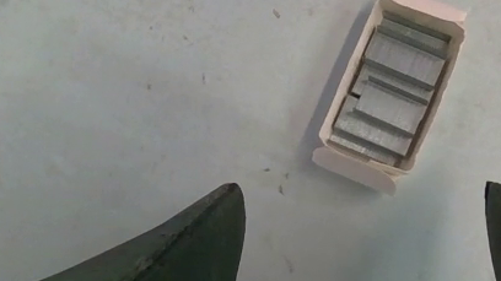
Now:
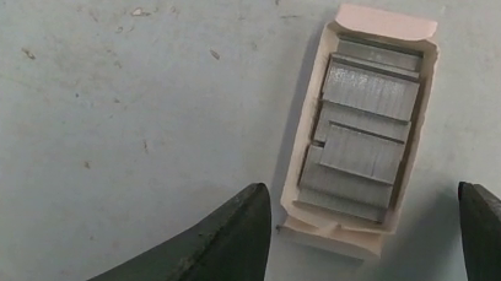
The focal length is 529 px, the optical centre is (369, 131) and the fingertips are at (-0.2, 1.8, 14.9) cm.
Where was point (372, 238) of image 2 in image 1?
[390, 176]
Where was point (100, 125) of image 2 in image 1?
[166, 55]
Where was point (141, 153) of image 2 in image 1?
[199, 84]
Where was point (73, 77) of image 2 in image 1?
[150, 13]
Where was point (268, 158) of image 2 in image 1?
[308, 103]
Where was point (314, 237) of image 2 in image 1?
[341, 168]
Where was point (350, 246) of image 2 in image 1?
[371, 175]
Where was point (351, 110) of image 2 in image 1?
[388, 71]
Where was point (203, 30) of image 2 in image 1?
out of view
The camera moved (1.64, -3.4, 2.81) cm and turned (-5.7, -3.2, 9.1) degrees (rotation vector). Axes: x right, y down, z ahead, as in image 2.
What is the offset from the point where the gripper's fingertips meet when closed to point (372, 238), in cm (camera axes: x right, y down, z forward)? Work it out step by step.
Same point in image 1: (390, 176)
Lens distortion: small
Corrected for the turn = (390, 176) rotated by (5.7, 3.2, -9.1) degrees = (422, 117)
Parallax in y = 117 - 238 = -121 px
Pixels from centre = 117 - 131 = -14 px
Depth = (focal length × move down - pixels from centre × move ahead) / parallax = (529 × (-3.4) - (-14) × 2.81) / (-121) = (-1798.6 - (-39.34)) / (-121) = -1759.26 / (-121) = 14.5 cm
Right of the camera = (x - centre x) × depth / focal length = (372 - 369) × 14.5 / 529 = 0.1 cm
Down from the camera = (y - centre y) × depth / focal length = (238 - 131) × 14.5 / 529 = 2.9 cm
From the fingertips = (right, down, depth) - fingertips = (0.1, 2.9, 14.5) - (-0.2, 1.8, 14.9) = (0.3, 1.1, -0.4) cm
Between the fingers? yes
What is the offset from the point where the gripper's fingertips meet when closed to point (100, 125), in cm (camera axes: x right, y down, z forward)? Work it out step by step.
Same point in image 1: (166, 55)
Lens distortion: small
Corrected for the turn = (166, 55) rotated by (5.7, 3.2, -9.1) degrees = (183, 34)
Parallax in y = 34 - 125 = -91 px
Pixels from centre = 34 - 131 = -97 px
Depth = (focal length × move down - pixels from centre × move ahead) / parallax = (529 × (-3.4) - (-97) × 2.81) / (-91) = (-1798.6 - (-272.57)) / (-91) = -1526.03 / (-91) = 16.8 cm
Right of the camera = (x - centre x) × depth / focal length = (100 - 369) × 16.8 / 529 = -8.5 cm
Down from the camera = (y - centre y) × depth / focal length = (125 - 131) × 16.8 / 529 = -0.2 cm
From the fingertips = (right, down, depth) - fingertips = (-8.5, -0.2, 16.8) - (-0.2, 1.8, 14.9) = (-8.3, -2.0, 1.9) cm
Between the fingers? no
